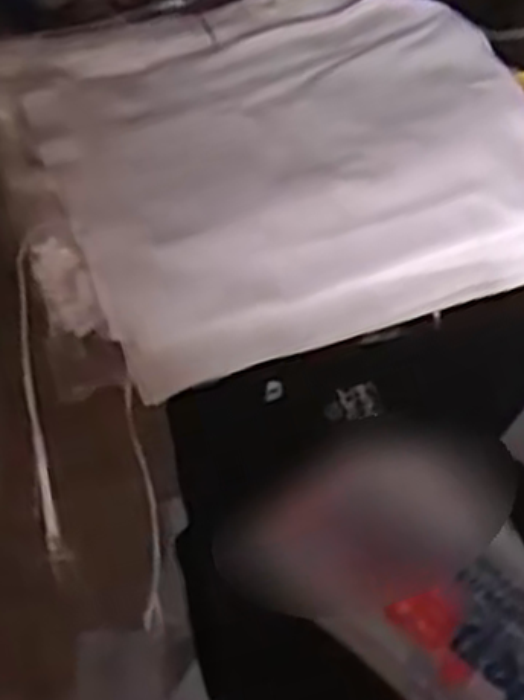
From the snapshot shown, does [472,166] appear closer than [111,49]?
Yes

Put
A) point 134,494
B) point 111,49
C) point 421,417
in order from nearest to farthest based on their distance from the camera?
point 421,417
point 111,49
point 134,494

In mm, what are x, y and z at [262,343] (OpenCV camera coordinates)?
(1, -5, 967)

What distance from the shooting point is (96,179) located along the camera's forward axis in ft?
3.42

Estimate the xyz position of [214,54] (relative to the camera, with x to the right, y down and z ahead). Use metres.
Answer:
(-0.047, -0.290, 1.136)

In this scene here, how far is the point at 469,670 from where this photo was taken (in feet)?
2.40

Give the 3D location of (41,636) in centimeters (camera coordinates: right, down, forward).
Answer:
(-31.5, 41.0, 169.9)

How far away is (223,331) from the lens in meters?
0.95

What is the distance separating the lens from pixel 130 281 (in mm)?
944

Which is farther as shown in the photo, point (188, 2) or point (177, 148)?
point (188, 2)

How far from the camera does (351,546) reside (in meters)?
0.79

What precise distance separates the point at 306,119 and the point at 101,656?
946mm

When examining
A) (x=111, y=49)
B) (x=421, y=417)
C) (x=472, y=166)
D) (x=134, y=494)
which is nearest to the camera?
(x=421, y=417)

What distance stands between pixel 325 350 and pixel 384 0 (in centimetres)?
41.5

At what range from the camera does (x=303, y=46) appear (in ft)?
3.74

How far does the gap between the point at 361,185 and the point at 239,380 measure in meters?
0.21

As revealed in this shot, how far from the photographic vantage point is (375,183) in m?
1.01

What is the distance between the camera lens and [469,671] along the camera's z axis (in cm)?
73.0

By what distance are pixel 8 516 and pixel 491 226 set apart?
1023 millimetres

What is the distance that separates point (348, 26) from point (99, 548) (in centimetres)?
88.3

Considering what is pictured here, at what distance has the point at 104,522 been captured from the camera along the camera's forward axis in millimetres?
1702

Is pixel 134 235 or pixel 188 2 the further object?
pixel 188 2

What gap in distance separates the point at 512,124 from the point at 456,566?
46.9 centimetres
